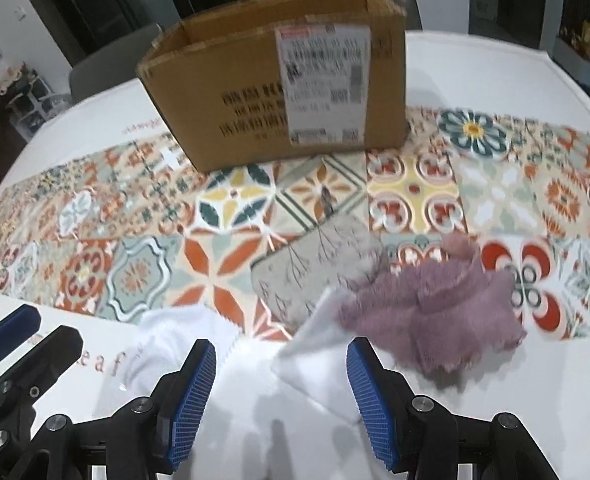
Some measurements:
- depth at the grey cloth at (306, 270): 9 inches
- est. distance the purple cloth at (430, 314) to the grey cloth at (306, 270): 4 inches
- the purple cloth at (430, 314) depth (from camera): 7 inches
- depth reading for the spot at (253, 28): 12 inches
- deeper object, the spot at (309, 92) vs the spot at (502, 280): the spot at (309, 92)
- the spot at (117, 172) z distance from camera: 16 inches
